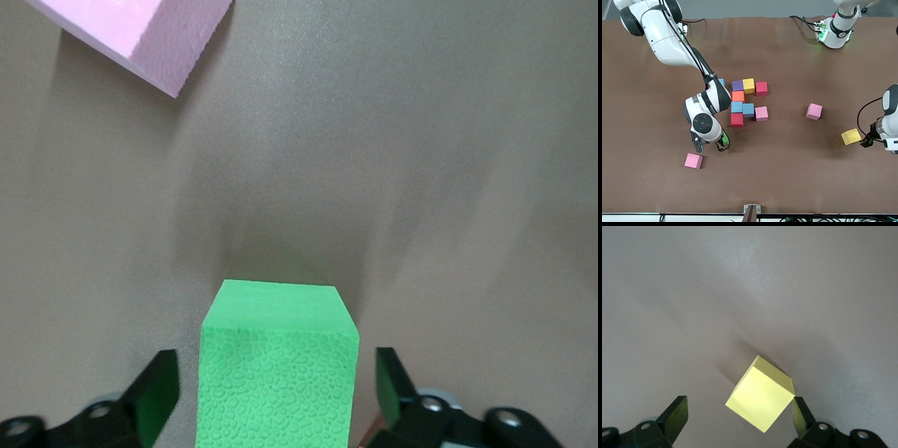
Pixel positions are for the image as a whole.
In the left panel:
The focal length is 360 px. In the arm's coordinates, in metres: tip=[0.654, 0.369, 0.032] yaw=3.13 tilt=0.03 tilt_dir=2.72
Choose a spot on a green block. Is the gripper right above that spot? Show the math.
Green block: at (278, 365)
Spot straight below the gripper: (277, 356)
Offset right in the picture ≈ 0.001 m
Offset up in the picture ≈ 0.009 m, ignoring height (the point only appears below the landing spot because of the viewpoint)
Picture right, in the arm's axes = (cos(yaw), sin(yaw)) = (cos(3.13), sin(3.13)) = (-1.000, 0.012)
Picture up, in the arm's axes = (-sin(yaw), cos(yaw)) = (-0.012, -1.000)
Move = offset right * picture right + offset up * picture up = 0.001 * (-1.000, 0.012) + 0.009 * (-0.012, -1.000) = (-0.001, -0.009) m
New position = tip + move = (0.654, 0.369) + (-0.001, -0.009) = (0.653, 0.360) m
Length of the move = sqrt((-0.001)^2 + (-0.009)^2) = 0.009 m
Lined up (within 0.02 m)? 0.009 < 0.02, so yes
